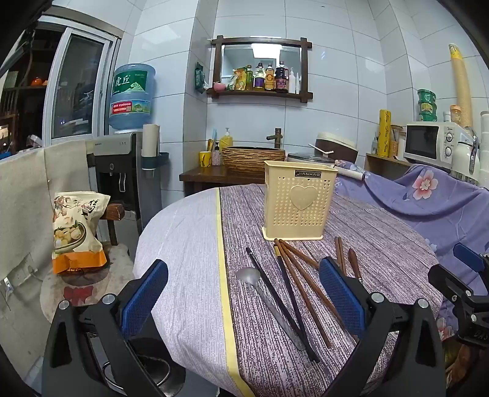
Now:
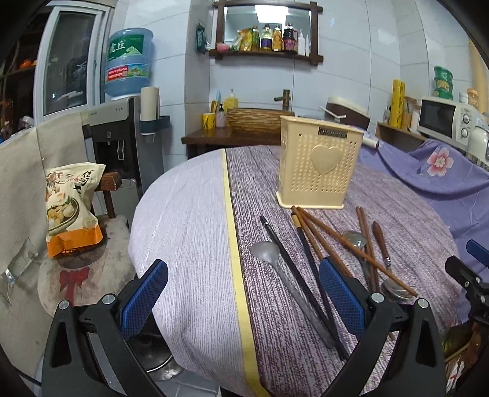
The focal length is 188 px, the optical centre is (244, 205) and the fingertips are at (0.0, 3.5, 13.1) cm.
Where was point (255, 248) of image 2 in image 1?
[240, 273]
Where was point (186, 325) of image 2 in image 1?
[181, 329]
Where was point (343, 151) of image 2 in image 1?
[318, 188]
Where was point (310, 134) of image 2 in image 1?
[288, 176]
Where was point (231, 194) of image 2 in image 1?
[223, 229]
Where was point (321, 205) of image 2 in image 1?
[301, 237]
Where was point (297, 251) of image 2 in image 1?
[275, 275]
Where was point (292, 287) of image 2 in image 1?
[270, 303]
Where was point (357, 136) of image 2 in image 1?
[330, 174]
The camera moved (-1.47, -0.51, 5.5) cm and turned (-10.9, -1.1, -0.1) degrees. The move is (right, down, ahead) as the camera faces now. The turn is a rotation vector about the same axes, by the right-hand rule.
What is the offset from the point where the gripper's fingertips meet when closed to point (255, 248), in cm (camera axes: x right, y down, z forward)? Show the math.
In image 1: (240, 273)
Lens distortion: too large to triangulate
Depth ~ 23.7 cm
Right of the camera = (x - centre x) * depth / focal length = (255 - 244) * 23.7 / 188 = 1.4 cm
Down from the camera = (y - centre y) * depth / focal length = (248 - 205) * 23.7 / 188 = 5.4 cm
Offset = (right, down, depth) - fingertips = (1.4, 5.4, 23.7) - (0.0, 3.5, 13.1) = (1.4, 1.9, 10.6) cm
Would the fingertips close on that exact spot? no
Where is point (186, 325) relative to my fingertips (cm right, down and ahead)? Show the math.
In image 1: (181, 329)
Lens distortion: too large to triangulate
Depth ~ 14.2 cm
Right of the camera ~ -5.4 cm
Down from the camera ~ 11.1 cm
Offset = (right, down, depth) - fingertips = (-5.4, 11.1, 14.2) - (0.0, 3.5, 13.1) = (-5.4, 7.6, 1.1) cm
Would the fingertips close on that exact spot? no
